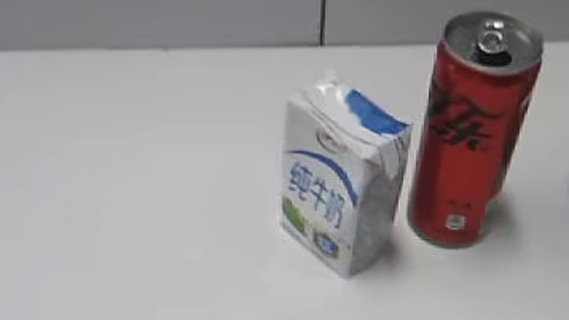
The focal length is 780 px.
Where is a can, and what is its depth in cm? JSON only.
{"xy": [490, 53], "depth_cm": 40.7}
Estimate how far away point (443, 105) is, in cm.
42.3
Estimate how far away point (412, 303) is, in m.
0.469
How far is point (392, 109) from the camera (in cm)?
58.8
